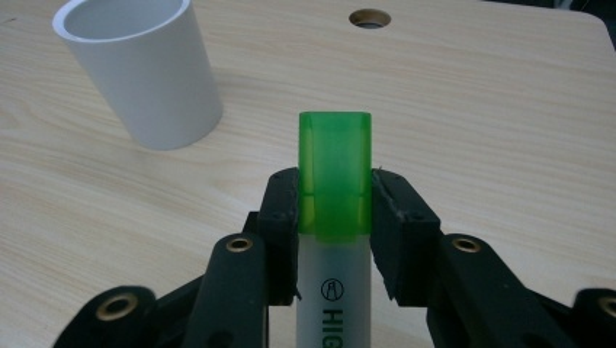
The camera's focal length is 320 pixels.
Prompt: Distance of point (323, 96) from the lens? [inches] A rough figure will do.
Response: 11

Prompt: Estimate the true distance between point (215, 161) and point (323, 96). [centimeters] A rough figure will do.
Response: 11

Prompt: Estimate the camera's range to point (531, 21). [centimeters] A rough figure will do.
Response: 36

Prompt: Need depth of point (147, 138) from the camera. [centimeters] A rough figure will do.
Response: 25

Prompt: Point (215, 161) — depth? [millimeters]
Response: 248

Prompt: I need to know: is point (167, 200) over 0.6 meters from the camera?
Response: no

